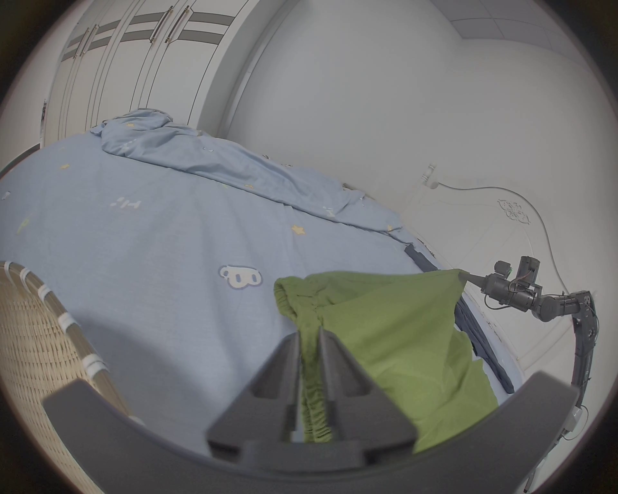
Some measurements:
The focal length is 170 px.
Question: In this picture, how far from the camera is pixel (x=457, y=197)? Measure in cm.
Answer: 86.5cm

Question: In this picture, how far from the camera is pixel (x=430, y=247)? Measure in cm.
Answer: 99.6cm

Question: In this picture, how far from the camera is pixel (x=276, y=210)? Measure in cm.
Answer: 38.7cm

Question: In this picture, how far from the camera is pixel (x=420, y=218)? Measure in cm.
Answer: 111.0cm

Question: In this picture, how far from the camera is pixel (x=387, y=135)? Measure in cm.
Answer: 136.1cm

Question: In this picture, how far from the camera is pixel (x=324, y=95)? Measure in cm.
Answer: 105.3cm

